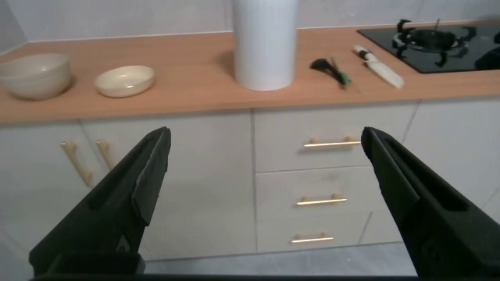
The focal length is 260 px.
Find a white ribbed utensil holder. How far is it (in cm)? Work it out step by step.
Pixel: (266, 43)
Edges: (236, 45), (295, 45)
Apparent span = 295 − 236 = 59 px
Actual span ≈ 12.2 cm
Distance = focal length × actual span ÷ apparent span = 260 × 12.2 ÷ 59 = 53.8 cm
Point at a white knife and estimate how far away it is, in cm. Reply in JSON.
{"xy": [378, 65], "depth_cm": 62.6}
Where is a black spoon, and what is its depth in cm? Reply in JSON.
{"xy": [324, 66], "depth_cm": 62.0}
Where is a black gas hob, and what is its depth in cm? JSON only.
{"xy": [437, 39], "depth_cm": 76.2}
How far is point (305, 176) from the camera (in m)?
0.68
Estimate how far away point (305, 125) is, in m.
0.58
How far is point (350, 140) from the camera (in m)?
0.61
